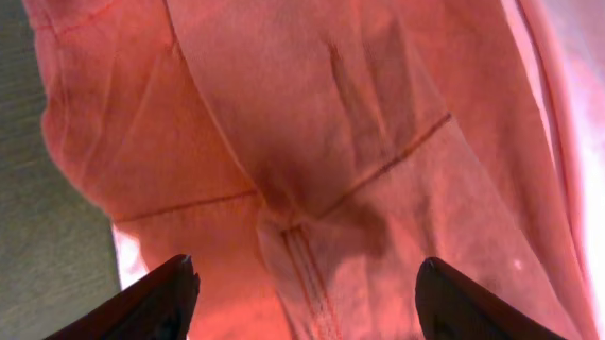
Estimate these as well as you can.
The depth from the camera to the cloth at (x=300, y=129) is 12 centimetres.
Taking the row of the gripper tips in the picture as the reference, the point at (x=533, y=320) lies below it.
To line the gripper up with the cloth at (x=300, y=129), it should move 0 centimetres to the left and 3 centimetres up.
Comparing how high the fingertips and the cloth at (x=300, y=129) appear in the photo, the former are lower.
